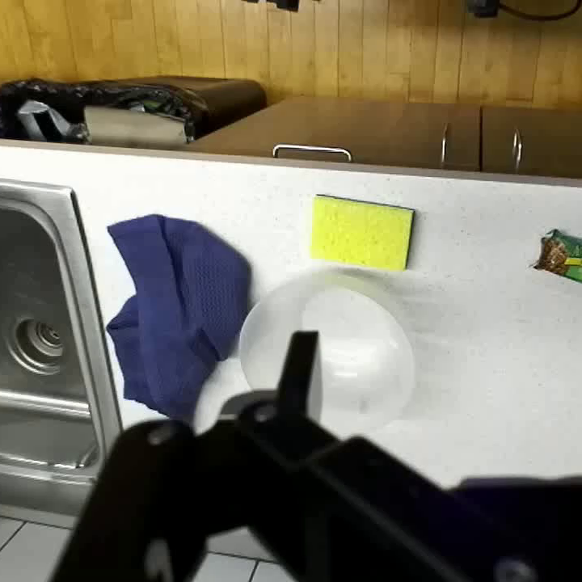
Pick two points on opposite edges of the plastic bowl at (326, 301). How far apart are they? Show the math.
True span ≈ 21.0 cm
Opposite edges: (256, 305), (412, 390)
Span in the image = √((412 − 256)² + (390 − 305)²) = 178 px
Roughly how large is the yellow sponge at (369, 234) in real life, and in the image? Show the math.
True span ≈ 11.0 cm
Opposite edges: (312, 226), (409, 240)
Span in the image = √((409 − 312)² + (240 − 226)²) = 98 px
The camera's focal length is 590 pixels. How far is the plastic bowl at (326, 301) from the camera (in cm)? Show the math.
Depth = focal length × true span ÷ span in the image = 590 × 21.0 ÷ 178 = 69.6 cm
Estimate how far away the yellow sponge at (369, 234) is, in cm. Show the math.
Depth = focal length × true span ÷ span in the image = 590 × 11.0 ÷ 98 = 66.2 cm
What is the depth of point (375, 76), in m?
1.422
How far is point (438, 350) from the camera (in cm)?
71.9
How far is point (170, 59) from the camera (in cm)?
150.6
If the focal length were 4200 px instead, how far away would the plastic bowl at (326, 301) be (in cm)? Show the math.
Depth = focal length × true span ÷ span in the image = 4200 × 21.0 ÷ 178 = 495.5 cm
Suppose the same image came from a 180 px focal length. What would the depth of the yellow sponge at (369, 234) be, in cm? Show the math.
Depth = focal length × true span ÷ span in the image = 180 × 11.0 ÷ 98 = 20.2 cm
